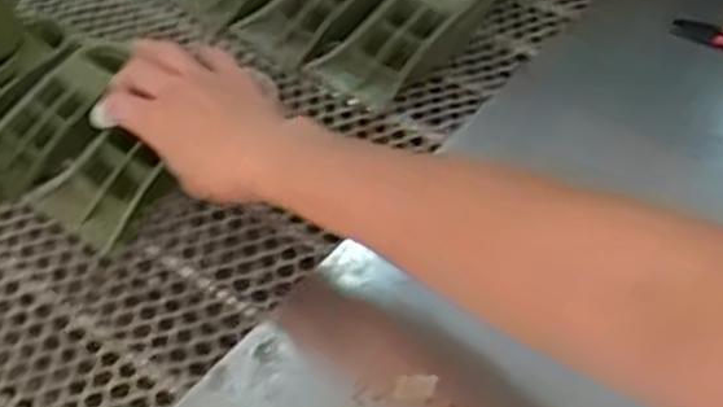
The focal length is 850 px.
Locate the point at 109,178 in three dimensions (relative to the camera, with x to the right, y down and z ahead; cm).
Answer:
(-16.6, -1.7, 54.9)

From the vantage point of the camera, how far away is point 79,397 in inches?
17.35

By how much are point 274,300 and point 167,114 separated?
0.125 meters

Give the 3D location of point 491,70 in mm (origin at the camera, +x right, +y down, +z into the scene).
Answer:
(98, -101, 660)

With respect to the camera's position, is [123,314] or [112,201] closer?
[123,314]

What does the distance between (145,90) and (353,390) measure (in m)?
0.224

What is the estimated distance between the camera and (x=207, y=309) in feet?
1.611

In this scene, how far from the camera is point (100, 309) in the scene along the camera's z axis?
486mm

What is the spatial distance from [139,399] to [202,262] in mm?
107

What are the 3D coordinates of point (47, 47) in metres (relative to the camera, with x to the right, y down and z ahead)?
(-0.232, -0.115, 0.612)

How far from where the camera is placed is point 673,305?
0.300m

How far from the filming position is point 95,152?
1.820ft

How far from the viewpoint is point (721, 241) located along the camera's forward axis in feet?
0.996

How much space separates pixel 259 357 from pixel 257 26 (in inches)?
12.82

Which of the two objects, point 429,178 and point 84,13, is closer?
point 429,178

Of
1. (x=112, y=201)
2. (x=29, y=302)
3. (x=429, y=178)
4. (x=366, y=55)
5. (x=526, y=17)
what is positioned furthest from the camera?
(x=526, y=17)

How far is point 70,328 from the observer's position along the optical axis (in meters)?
0.480

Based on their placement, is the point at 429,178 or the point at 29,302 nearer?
the point at 429,178

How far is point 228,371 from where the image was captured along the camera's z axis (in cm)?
43.2

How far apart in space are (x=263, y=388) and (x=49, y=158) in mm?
241

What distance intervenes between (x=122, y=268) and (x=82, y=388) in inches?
3.59

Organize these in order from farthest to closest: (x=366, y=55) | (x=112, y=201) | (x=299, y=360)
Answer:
1. (x=366, y=55)
2. (x=112, y=201)
3. (x=299, y=360)

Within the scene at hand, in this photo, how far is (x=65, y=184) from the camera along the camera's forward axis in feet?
1.817
